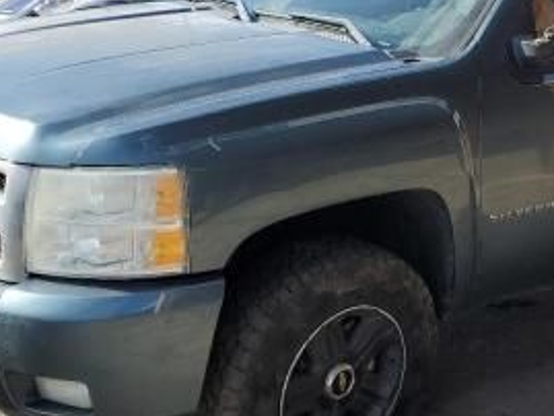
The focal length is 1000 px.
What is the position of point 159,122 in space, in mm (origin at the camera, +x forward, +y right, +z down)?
(2770, -310, -231)

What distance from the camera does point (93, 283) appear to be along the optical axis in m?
2.78

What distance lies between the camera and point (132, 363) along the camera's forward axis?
274 cm

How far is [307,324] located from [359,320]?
247 millimetres

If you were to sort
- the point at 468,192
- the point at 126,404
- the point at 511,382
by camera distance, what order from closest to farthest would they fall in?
the point at 126,404, the point at 468,192, the point at 511,382

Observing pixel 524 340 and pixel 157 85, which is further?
pixel 524 340

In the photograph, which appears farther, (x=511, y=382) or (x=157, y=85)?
(x=511, y=382)

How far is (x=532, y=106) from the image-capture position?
3.39 m

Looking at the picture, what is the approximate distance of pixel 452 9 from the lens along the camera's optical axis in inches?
138

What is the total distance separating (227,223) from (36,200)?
500 mm

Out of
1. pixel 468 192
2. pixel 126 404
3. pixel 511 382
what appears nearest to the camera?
pixel 126 404

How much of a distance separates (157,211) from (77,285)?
299 millimetres

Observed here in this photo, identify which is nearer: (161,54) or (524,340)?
(161,54)

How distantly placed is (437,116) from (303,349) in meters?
0.85

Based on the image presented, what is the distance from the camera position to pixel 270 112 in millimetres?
2889

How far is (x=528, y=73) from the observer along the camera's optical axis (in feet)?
11.0

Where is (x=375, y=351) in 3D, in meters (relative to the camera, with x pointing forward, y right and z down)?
(3.30, 0.33, 0.47)

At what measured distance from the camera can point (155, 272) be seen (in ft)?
9.10

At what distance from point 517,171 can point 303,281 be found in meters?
0.90

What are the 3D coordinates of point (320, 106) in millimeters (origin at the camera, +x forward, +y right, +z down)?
(2970, 129, -301)

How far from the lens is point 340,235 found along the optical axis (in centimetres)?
326

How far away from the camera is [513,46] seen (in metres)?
3.34

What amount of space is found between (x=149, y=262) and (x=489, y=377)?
1861mm
